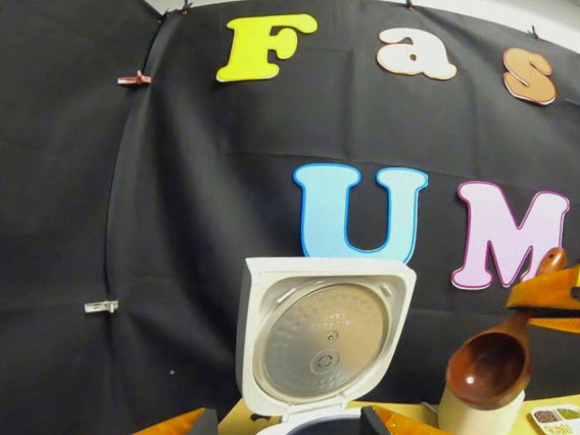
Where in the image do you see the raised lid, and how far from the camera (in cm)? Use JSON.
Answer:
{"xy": [325, 333], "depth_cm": 38.3}

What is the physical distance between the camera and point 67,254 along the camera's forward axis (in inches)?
25.64

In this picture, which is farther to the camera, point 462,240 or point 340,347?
point 462,240

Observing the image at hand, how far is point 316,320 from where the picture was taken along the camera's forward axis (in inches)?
14.66

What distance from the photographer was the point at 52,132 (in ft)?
1.953

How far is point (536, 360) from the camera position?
25.24 inches

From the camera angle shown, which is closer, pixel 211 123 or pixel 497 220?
pixel 497 220

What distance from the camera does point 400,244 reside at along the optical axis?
760 millimetres

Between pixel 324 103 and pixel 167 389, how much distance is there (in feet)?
3.321

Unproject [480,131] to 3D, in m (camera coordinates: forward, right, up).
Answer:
(0.763, 0.515, 0.287)

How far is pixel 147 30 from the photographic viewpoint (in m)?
0.868

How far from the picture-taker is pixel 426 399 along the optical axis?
69.0 cm

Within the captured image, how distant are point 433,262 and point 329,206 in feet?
0.992

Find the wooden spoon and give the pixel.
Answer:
[493, 360]

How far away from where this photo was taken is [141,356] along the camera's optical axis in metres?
0.773

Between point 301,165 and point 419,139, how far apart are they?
0.318 meters

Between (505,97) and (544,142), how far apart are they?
0.608 ft

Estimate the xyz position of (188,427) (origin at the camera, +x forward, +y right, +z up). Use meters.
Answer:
(0.103, -0.042, -0.096)

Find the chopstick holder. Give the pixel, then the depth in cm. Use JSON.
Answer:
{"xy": [479, 421], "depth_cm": 38.7}

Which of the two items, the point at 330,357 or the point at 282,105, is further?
the point at 282,105
